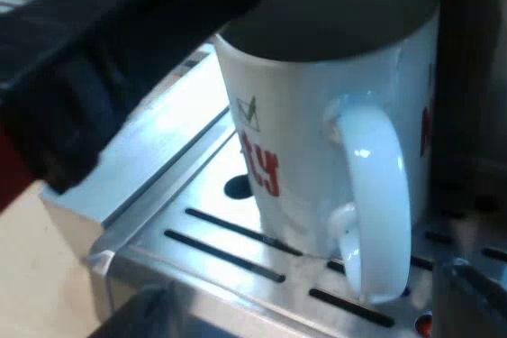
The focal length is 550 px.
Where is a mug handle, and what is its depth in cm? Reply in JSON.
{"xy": [369, 228], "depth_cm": 16.0}
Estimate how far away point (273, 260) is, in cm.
23.7
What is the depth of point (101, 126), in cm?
10.2
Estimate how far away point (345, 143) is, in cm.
16.3
